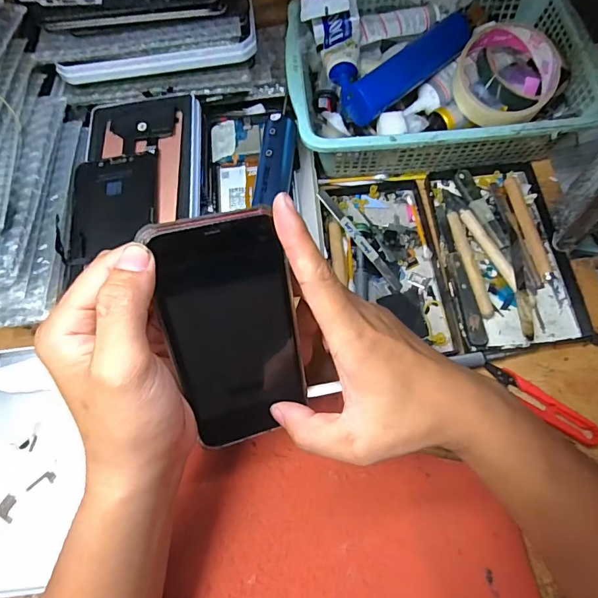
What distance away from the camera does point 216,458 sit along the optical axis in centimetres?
32.9

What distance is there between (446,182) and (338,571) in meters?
0.35

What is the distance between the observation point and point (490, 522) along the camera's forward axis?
298 mm

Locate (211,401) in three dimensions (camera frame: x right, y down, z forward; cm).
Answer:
(-5.5, 6.5, 27.1)

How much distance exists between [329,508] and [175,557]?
0.377 ft

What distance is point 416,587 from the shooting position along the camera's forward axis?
0.29 metres

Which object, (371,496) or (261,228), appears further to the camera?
(371,496)

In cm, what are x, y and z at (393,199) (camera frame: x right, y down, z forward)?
(9.2, -9.7, 41.2)

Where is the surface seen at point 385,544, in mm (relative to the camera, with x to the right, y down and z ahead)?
(62, 175, 300)

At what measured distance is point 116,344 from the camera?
194mm

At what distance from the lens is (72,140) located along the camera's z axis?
379mm

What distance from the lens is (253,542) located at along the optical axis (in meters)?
0.31

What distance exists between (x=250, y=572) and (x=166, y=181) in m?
0.31

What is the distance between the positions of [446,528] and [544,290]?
216mm

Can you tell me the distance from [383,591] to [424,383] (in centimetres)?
16.1

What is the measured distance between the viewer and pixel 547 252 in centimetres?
37.7

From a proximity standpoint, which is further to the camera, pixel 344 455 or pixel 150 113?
pixel 150 113

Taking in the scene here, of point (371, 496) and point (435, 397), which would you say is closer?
point (435, 397)

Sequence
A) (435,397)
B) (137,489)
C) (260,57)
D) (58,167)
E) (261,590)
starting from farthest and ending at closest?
(260,57) > (58,167) > (261,590) > (435,397) > (137,489)

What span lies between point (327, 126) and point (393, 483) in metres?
0.31

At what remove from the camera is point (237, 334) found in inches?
10.19

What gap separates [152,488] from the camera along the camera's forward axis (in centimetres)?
22.3

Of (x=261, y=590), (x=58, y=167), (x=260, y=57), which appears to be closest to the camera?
(x=261, y=590)
